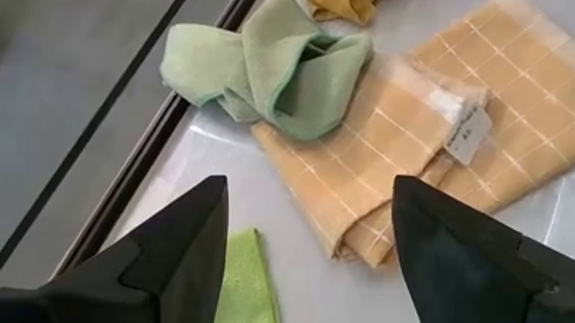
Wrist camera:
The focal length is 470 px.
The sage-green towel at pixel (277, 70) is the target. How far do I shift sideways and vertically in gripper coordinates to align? left by 0.007 m, then down by 0.064 m
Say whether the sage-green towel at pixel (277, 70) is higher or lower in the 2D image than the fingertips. higher
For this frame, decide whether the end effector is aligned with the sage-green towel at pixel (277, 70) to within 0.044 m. no
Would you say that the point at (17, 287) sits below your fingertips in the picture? yes
